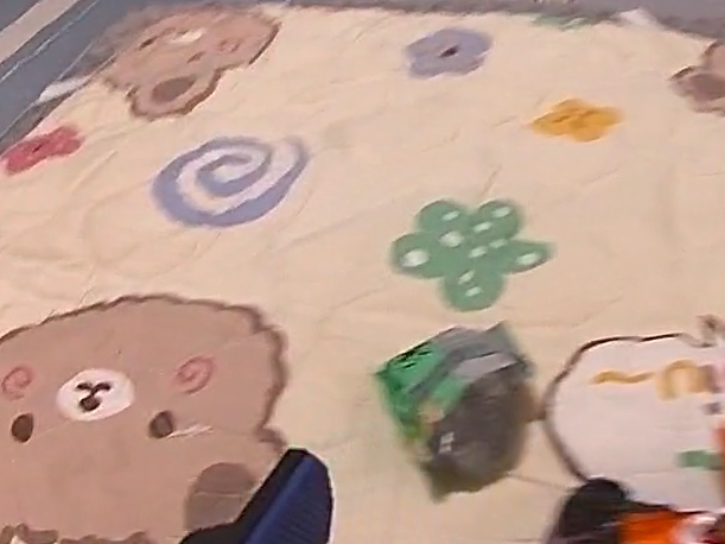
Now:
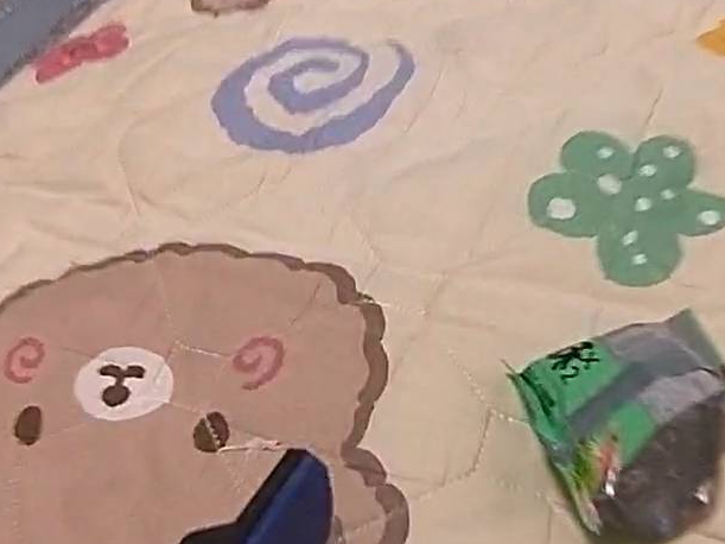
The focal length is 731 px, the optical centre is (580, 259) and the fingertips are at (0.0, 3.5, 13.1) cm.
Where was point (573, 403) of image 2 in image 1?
[411, 384]
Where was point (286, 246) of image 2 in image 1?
[213, 294]
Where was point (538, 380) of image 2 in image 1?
[390, 373]
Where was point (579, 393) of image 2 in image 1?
[416, 377]
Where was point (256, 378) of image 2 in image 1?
[194, 385]
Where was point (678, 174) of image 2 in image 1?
[506, 228]
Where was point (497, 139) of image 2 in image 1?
[370, 210]
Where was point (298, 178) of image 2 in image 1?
[221, 246]
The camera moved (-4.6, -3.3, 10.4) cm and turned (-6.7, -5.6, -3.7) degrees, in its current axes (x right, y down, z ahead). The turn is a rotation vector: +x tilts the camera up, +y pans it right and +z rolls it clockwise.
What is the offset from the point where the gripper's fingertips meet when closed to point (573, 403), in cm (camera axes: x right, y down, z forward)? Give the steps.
Same point in image 1: (411, 384)
Lens distortion: small
Corrected for the turn = (411, 384) rotated by (6.7, 5.6, 3.7) degrees = (482, 287)
Disparity in y = 287 - 403 = -116 px
Pixels from centre = 287 - 259 = 28 px
Depth = (focal length * move down - pixels from centre * move ahead) / disparity = (731 * (-3.3) - 28 * 10.4) / (-116) = (-2412.3 - 291.2) / (-116) = -2703.5 / (-116) = 23.3 cm
Right of the camera = (x - centre x) * depth / focal length = (573 - 580) * 23.3 / 731 = -0.2 cm
Down from the camera = (y - centre y) * depth / focal length = (403 - 259) * 23.3 / 731 = 4.6 cm
From the fingertips = (right, down, depth) - fingertips = (-0.2, 4.6, 23.3) - (0.0, 3.5, 13.1) = (-0.2, 1.1, 10.2) cm
Would closing now pinch that exact spot? no
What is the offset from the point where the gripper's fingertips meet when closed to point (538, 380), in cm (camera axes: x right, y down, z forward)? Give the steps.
Same point in image 1: (390, 373)
Lens distortion: small
Corrected for the turn = (390, 373) rotated by (6.7, 5.6, 3.7) degrees = (462, 275)
Disparity in y = 275 - 380 = -105 px
Pixels from centre = 275 - 259 = 16 px
Depth = (focal length * move down - pixels from centre * move ahead) / disparity = (731 * (-3.3) - 16 * 10.4) / (-105) = (-2412.3 - 166.4) / (-105) = -2578.7 / (-105) = 24.6 cm
Right of the camera = (x - centre x) * depth / focal length = (538 - 580) * 24.6 / 731 = -1.4 cm
Down from the camera = (y - centre y) * depth / focal length = (380 - 259) * 24.6 / 731 = 4.1 cm
From the fingertips = (right, down, depth) - fingertips = (-1.4, 4.1, 24.6) - (0.0, 3.5, 13.1) = (-1.4, 0.6, 11.5) cm
Would closing now pinch that exact spot? no
